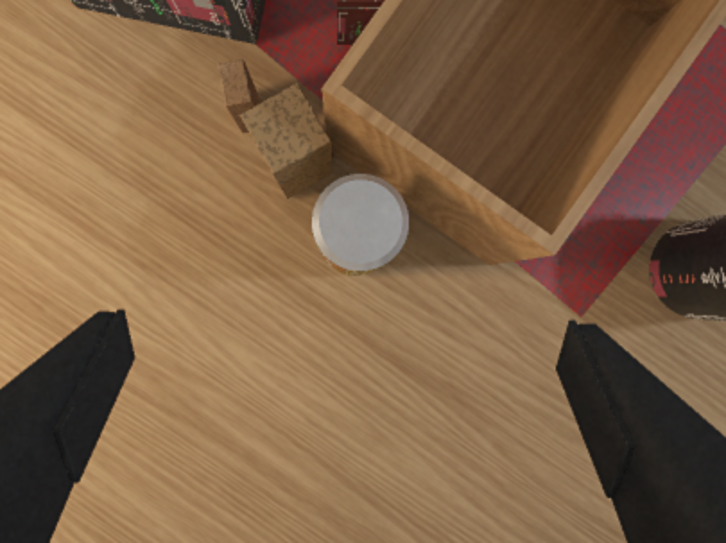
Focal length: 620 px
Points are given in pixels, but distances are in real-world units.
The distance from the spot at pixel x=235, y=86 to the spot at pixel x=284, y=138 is 6 cm.
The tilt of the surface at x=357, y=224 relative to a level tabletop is 0°.
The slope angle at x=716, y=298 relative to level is 90°.
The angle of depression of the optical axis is 87°.
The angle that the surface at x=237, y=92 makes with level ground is 2°.
